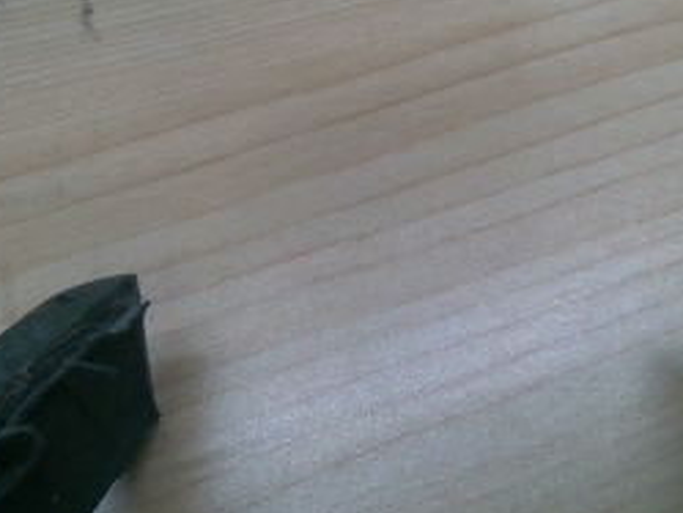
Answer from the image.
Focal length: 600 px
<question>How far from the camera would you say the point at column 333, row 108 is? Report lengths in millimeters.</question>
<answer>128 millimeters.</answer>
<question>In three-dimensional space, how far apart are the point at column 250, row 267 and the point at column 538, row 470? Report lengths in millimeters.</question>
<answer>61 millimeters.</answer>
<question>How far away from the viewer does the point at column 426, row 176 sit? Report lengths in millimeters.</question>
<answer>120 millimeters.</answer>
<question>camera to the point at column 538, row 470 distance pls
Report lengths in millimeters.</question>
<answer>94 millimeters.</answer>
